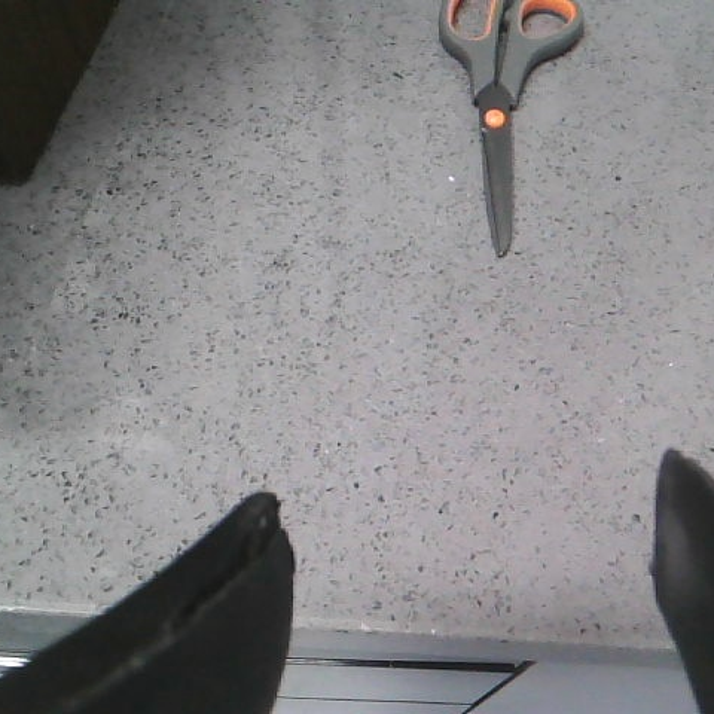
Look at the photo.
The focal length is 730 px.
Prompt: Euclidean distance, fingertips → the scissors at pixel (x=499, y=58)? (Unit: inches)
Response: 13.1

